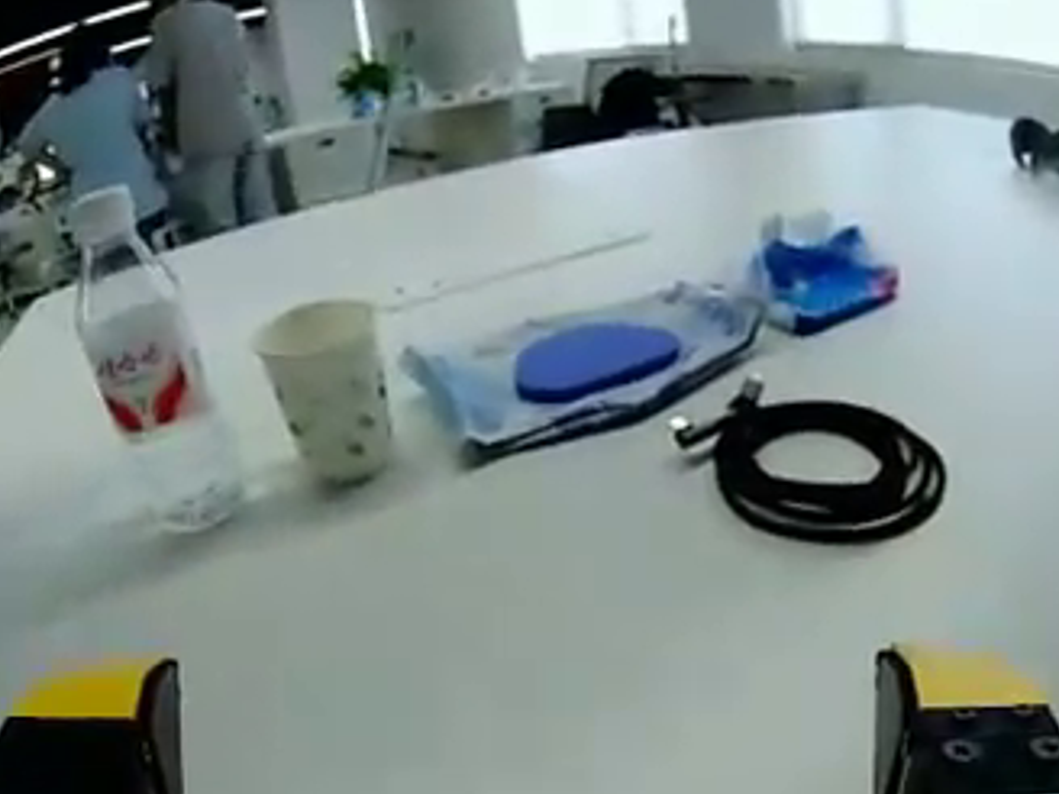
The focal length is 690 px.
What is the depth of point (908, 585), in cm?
22.7
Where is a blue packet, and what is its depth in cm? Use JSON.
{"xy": [821, 269], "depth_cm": 48.3}
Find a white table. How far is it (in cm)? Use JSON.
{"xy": [508, 676], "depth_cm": 22.8}
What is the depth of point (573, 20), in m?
3.870
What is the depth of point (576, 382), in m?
0.393
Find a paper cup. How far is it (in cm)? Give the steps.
Pixel: (330, 385)
Endpoints: (275, 402), (387, 386)
Apparent span = √((387 − 275)² + (402 − 386)²) = 113 px
Physical span ≈ 5.7 cm
Depth = focal length × physical span / apparent span = 690 × 5.7 / 113 = 34.8 cm
